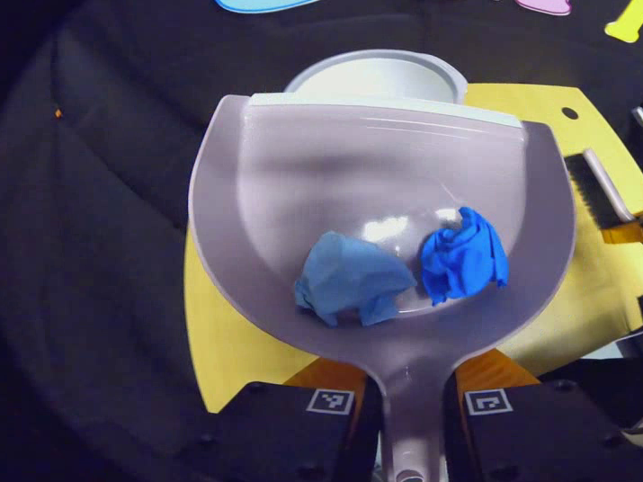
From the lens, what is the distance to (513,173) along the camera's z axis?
133 millimetres

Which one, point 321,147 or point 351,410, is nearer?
point 351,410

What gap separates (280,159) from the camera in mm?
155

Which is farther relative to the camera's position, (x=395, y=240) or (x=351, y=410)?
(x=395, y=240)

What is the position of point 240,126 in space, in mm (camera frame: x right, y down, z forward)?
(-51, -72, 150)

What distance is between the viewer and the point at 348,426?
0.063 m

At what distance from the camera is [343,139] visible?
14.6 cm

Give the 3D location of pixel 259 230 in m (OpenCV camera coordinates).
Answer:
(-0.034, -0.006, 0.152)

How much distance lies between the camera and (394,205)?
0.482 ft

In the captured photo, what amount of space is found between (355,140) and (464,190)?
0.222 ft

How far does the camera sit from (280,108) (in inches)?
5.74

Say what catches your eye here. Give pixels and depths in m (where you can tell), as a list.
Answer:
- dustpan (383, 194): 0.148 m
- table (599, 293)

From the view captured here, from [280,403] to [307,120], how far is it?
0.147 m

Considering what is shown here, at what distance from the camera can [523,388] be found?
6.2cm

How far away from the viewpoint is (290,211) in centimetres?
15.4

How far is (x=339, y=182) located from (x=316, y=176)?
14 millimetres

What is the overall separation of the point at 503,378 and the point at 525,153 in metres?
0.142
